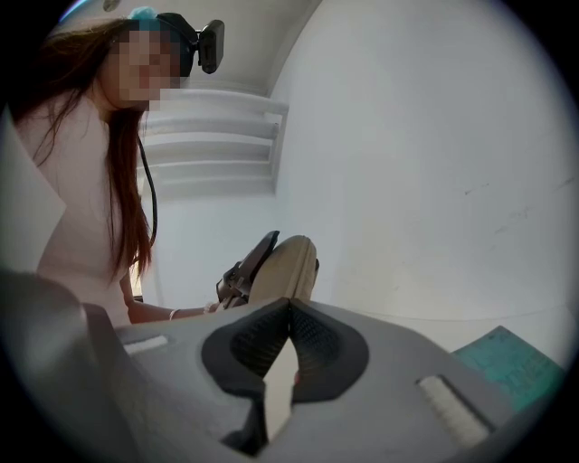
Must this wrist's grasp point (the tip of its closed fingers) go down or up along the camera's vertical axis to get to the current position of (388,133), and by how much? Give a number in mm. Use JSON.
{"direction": "up", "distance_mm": 360}

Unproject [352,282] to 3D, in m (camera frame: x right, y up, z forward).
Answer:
(0.257, -0.217, 0.516)

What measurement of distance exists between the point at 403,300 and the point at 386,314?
0.087m

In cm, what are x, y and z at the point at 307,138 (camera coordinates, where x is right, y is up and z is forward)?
(10.0, 53.8, 71.3)

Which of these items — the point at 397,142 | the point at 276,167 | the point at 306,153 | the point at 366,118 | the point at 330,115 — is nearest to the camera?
the point at 397,142

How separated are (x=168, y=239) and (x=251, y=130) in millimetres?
1096

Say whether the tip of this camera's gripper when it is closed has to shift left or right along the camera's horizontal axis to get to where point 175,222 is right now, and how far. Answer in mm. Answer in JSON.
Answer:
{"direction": "left", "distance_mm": 901}

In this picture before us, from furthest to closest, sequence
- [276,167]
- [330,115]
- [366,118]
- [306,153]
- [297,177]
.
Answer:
[276,167]
[297,177]
[306,153]
[330,115]
[366,118]

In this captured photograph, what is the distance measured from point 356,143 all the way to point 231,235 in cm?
100.8

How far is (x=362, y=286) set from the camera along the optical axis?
47.1 centimetres

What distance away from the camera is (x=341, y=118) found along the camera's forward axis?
18.54 inches

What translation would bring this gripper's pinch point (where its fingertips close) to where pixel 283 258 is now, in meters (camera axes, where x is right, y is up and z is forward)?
(-0.001, 0.018, 0.062)

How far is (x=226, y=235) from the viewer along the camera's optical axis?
1.022 m

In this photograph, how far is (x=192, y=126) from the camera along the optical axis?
0.737 meters

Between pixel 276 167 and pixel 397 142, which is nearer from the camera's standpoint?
pixel 397 142

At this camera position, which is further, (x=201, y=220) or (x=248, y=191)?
(x=248, y=191)

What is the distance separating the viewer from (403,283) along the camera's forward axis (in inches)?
12.90

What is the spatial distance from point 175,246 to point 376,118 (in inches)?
53.88

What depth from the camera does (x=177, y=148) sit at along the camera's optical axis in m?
0.891

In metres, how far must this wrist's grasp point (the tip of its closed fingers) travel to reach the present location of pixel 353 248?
0.479

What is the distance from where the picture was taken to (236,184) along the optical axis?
1.153 metres

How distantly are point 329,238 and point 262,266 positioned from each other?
1.661 ft

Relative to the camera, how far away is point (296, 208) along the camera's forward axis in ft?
2.949

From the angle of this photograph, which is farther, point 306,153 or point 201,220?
point 201,220

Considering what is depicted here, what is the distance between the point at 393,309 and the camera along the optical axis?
13.82 inches

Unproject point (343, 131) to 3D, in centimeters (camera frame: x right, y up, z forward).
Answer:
(22.4, 41.6, 48.0)

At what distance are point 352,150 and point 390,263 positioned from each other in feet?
1.426
